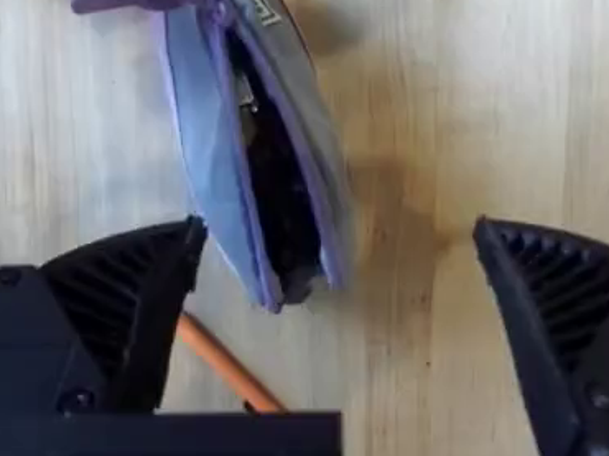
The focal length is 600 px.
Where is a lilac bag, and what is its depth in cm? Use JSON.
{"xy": [255, 129], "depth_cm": 30.0}
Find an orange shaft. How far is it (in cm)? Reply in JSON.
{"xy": [204, 344], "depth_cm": 38.0}
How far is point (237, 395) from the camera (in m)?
0.390
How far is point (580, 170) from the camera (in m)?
0.412
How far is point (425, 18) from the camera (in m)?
0.385
